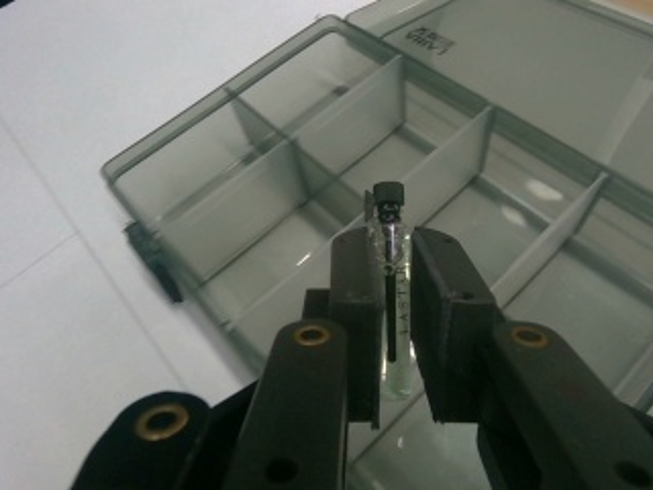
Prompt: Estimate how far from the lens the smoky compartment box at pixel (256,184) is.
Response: 0.179 m

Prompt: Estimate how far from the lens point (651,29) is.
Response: 0.227 m

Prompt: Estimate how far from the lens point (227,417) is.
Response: 0.064 m

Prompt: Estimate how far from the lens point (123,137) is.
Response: 0.254 m

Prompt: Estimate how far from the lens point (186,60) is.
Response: 0.280 m

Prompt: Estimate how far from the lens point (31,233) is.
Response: 0.230 m

